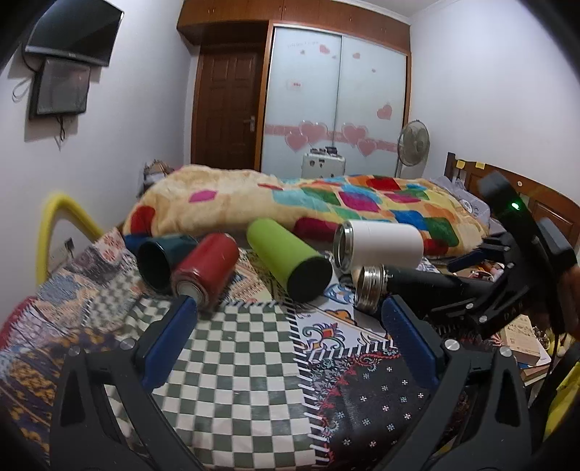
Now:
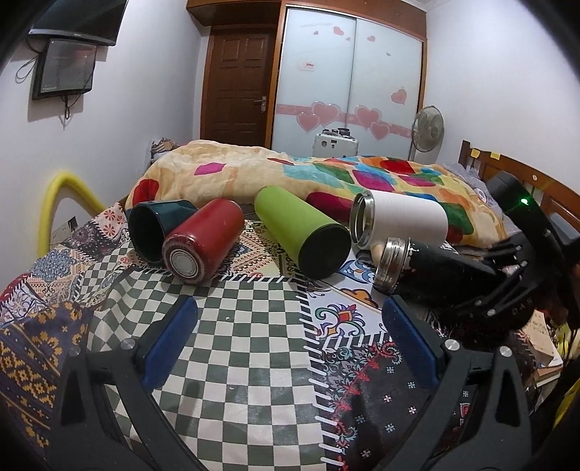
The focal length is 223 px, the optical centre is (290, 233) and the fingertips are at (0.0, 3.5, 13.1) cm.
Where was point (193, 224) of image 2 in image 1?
[196, 259]
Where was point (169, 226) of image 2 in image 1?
[174, 260]
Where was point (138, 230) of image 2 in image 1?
[147, 264]
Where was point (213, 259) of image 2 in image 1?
[215, 289]
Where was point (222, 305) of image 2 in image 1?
[225, 327]
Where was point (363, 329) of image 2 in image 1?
[343, 343]
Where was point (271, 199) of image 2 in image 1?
[262, 232]
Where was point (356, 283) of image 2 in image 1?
[338, 304]
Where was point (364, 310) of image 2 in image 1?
[344, 327]
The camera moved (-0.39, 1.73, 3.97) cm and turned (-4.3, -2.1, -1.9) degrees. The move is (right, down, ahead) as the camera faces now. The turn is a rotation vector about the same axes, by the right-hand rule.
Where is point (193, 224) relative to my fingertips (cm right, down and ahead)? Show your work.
Same point in image 1: (196, 259)
Lens distortion: too large to triangulate
Estimated depth: about 20.6 cm
Right of the camera: about -9.6 cm
Down from the camera: about -0.9 cm
From the fingertips = (right, down, depth) - fingertips = (-9.6, -0.9, 20.6) - (0.0, 3.5, 13.1) = (-9.6, -4.4, 7.5) cm
Between the fingers? no
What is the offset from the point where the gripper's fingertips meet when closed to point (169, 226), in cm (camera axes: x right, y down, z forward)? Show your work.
Same point in image 1: (174, 260)
Lens distortion: noticeable, but triangulation still works here
Corrected for the turn = (174, 260) rotated by (4.3, 2.1, 1.9) degrees = (184, 239)
Shift in x = 184 - 169 = 15 px
Pixels from centre = 184 - 290 = -106 px
Depth = (focal length * move right - pixels from centre * move ahead) / shift = (223 * (-0.39) - (-106) * 3.97) / 15 = (-86.97 - (-420.82)) / 15 = 333.85 / 15 = 22.3 cm
Right of the camera: about -13.5 cm
Down from the camera: about -0.8 cm
From the fingertips = (right, down, depth) - fingertips = (-13.5, -0.8, 22.3) - (0.0, 3.5, 13.1) = (-13.5, -4.3, 9.2) cm
Between the fingers? no
